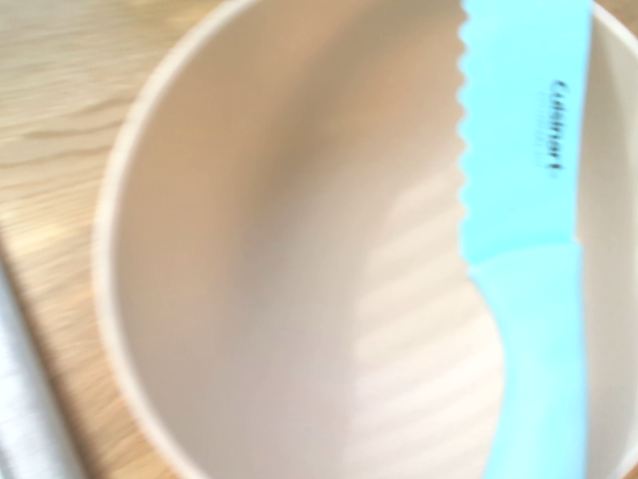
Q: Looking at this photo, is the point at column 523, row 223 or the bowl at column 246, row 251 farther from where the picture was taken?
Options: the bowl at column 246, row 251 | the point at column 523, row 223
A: the bowl at column 246, row 251
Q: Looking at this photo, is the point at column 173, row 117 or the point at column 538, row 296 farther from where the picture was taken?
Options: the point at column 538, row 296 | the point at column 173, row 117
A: the point at column 173, row 117
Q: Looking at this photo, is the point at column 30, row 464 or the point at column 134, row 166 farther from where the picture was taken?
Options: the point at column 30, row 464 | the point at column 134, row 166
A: the point at column 30, row 464
